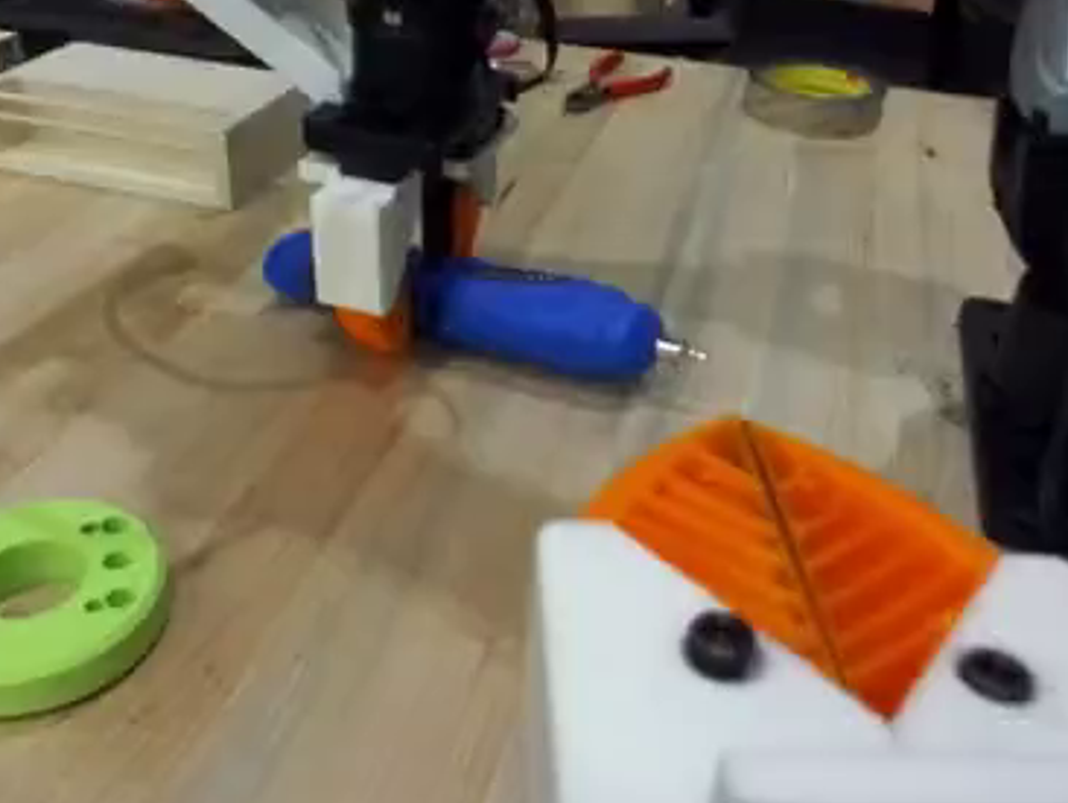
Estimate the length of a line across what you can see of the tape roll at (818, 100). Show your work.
Real size ≈ 10.3 cm
Opposite edges: (745, 90), (881, 109)
Size in the image = √((881 − 745)² + (109 − 90)²) = 137 px
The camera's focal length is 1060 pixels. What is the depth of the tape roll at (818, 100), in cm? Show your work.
Distance from the camera = focal length × real size / size in the image = 1060 × 10.3 / 137 = 79.7 cm
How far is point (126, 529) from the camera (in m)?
0.381
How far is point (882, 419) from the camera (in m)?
0.492
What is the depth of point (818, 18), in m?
1.961
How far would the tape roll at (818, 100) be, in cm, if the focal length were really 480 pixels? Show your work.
Distance from the camera = focal length × real size / size in the image = 480 × 10.3 / 137 = 36.1 cm
